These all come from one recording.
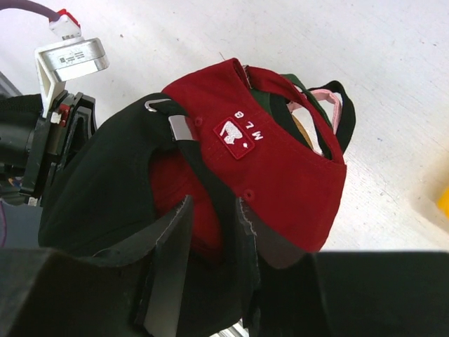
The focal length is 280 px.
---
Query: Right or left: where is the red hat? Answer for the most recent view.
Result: right
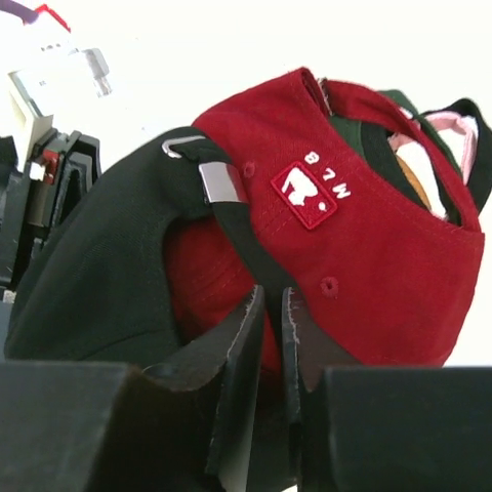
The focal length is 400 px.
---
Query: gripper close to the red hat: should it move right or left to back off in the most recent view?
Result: left
